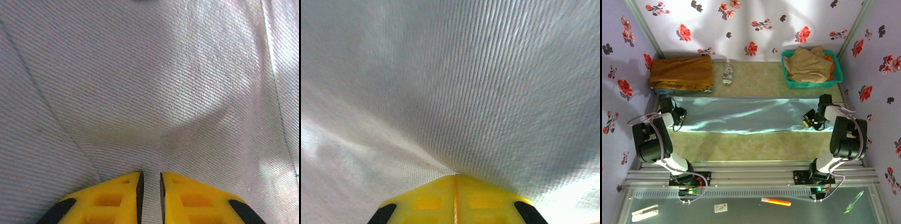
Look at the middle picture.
The cloth at <464, 84> is located 5 cm from the end effector's fingertips.
